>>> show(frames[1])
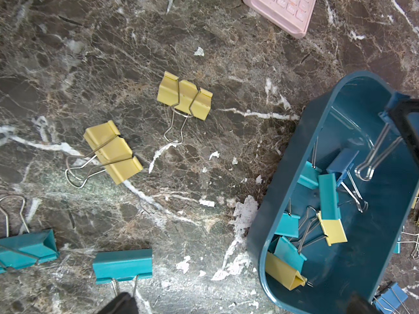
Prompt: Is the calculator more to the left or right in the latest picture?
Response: right

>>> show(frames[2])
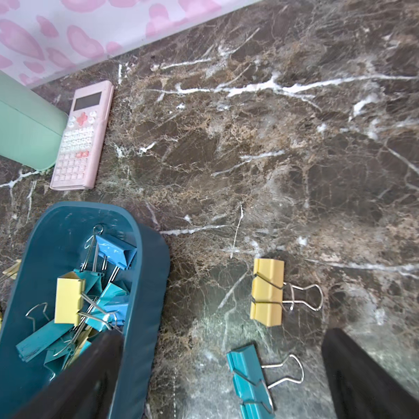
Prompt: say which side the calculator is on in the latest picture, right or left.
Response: left

